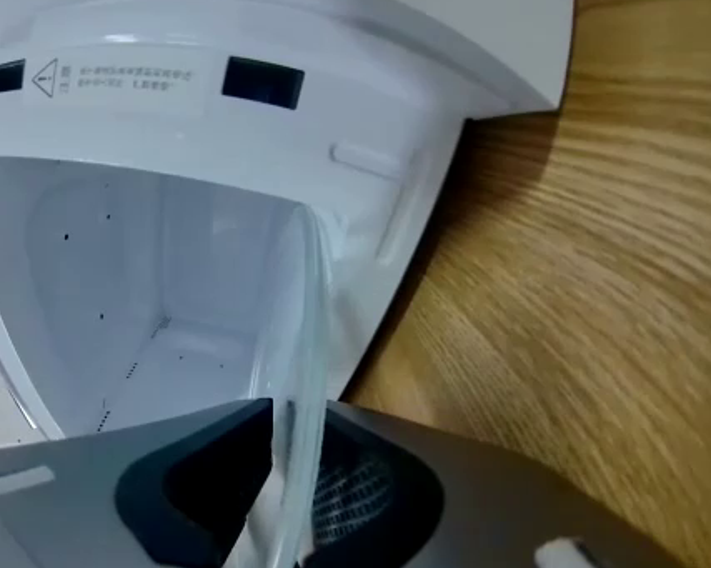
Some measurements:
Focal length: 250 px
**By how much does the camera's distance to the spot at (328,264) exceed its distance to the spot at (169,139)?**
0.046 meters

**Distance of the spot at (340,247) from the lens?**
0.086 meters

**camera to the spot at (89,367) distance pls**
0.157 meters

**What's the depth to the spot at (67,350)?**
0.128 meters

**distance camera the spot at (310,190)**
0.073 meters

